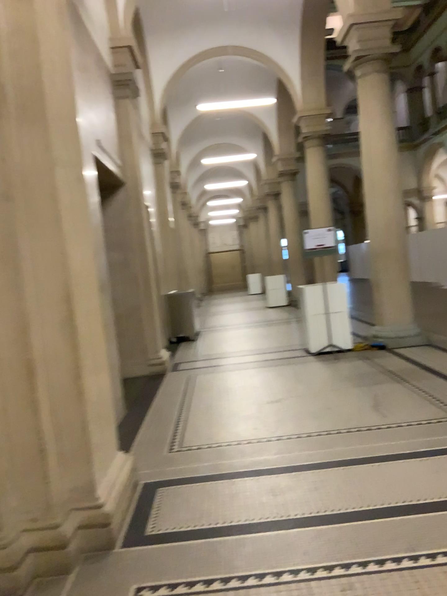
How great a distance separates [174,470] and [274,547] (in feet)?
4.00

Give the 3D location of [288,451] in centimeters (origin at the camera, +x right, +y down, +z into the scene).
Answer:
(47, 114, 365)

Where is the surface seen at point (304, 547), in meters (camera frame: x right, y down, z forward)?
(0.39, 1.22, 2.43)

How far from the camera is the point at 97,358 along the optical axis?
3043mm

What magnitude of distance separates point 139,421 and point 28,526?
234 centimetres

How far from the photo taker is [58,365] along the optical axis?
2.64 meters

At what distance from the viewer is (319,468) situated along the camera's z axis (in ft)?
10.9

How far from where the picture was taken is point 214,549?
2486 mm

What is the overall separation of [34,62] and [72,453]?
82.9 inches

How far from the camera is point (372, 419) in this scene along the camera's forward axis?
414 centimetres

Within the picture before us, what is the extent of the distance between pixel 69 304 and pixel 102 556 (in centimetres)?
131

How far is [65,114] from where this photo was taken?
2895mm

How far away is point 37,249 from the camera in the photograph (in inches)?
102

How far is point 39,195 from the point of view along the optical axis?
264cm

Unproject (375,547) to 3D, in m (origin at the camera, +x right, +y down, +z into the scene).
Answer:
(0.71, 1.19, 2.37)

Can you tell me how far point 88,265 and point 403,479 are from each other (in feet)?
7.48

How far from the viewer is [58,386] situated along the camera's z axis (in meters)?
2.64

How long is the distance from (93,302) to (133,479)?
4.27 feet
